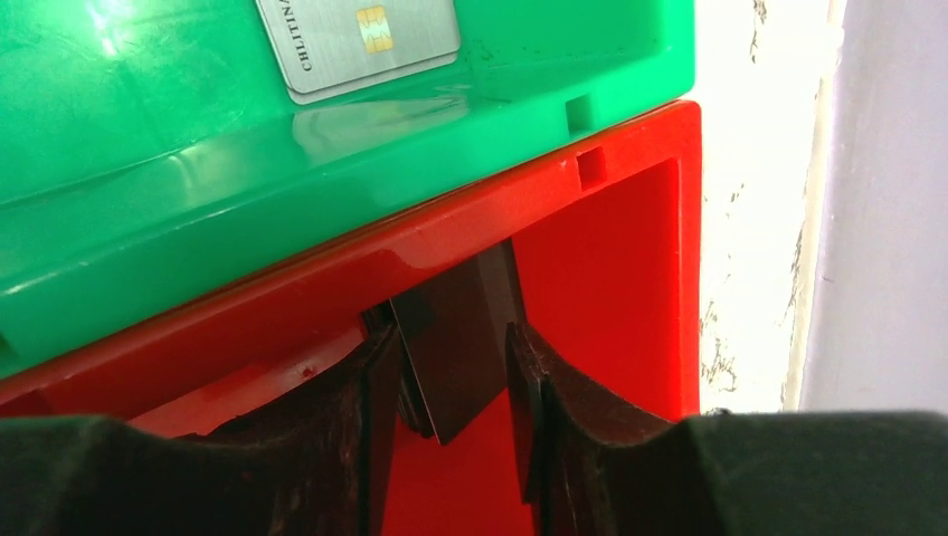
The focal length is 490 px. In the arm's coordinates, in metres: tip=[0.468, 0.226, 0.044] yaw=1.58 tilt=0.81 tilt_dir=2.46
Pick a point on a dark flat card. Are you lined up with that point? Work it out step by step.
Dark flat card: at (492, 279)
Where the gripper would land if lowered vertically: (433, 317)
Gap right in the image ≈ 0.023 m
Gap up in the image ≈ 0.009 m
Image right, in the arm's axes = (cos(yaw), sin(yaw)) = (cos(1.58), sin(1.58)) = (-0.009, 1.000)
Image up, in the arm's axes = (-sin(yaw), cos(yaw)) = (-1.000, -0.009)
Move = gap right * image right + gap up * image up = 0.023 * (-0.009, 1.000) + 0.009 * (-1.000, -0.009) = (-0.009, 0.023) m
Goal = tip + move = (0.468, 0.226) + (-0.009, 0.023) = (0.459, 0.249) m
Length of the move = sqrt((-0.009)^2 + 0.023^2) = 0.025 m
Lined up (within 0.02 m)? 0.025 >= 0.02, so no
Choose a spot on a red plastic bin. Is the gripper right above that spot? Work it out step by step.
Red plastic bin: at (604, 279)
Where the gripper would land if lowered vertically: (433, 317)
Gap right in the image ≈ 0.030 m
Gap up in the image ≈ 0.019 m
Image right, in the arm's axes = (cos(yaw), sin(yaw)) = (cos(1.58), sin(1.58)) = (-0.009, 1.000)
Image up, in the arm's axes = (-sin(yaw), cos(yaw)) = (-1.000, -0.009)
Move = gap right * image right + gap up * image up = 0.030 * (-0.009, 1.000) + 0.019 * (-1.000, -0.009) = (-0.019, 0.030) m
Goal = tip + move = (0.468, 0.226) + (-0.019, 0.030) = (0.449, 0.256) m
Length of the move = sqrt((-0.019)^2 + 0.030^2) = 0.036 m
Lined up (within 0.02 m)? 0.036 >= 0.02, so no
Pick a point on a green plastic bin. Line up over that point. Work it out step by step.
Green plastic bin: at (168, 223)
Where the gripper would land if lowered vertically: (433, 317)
Gap right in the image ≈ -0.072 m
Gap up in the image ≈ 0.049 m
Image right, in the arm's axes = (cos(yaw), sin(yaw)) = (cos(1.58), sin(1.58)) = (-0.009, 1.000)
Image up, in the arm's axes = (-sin(yaw), cos(yaw)) = (-1.000, -0.009)
Move = gap right * image right + gap up * image up = -0.072 * (-0.009, 1.000) + 0.049 * (-1.000, -0.009) = (-0.048, -0.072) m
Goal = tip + move = (0.468, 0.226) + (-0.048, -0.072) = (0.420, 0.154) m
Length of the move = sqrt((-0.048)^2 + (-0.072)^2) = 0.087 m
Already lined up (within 0.02 m)? 0.087 >= 0.02, so no
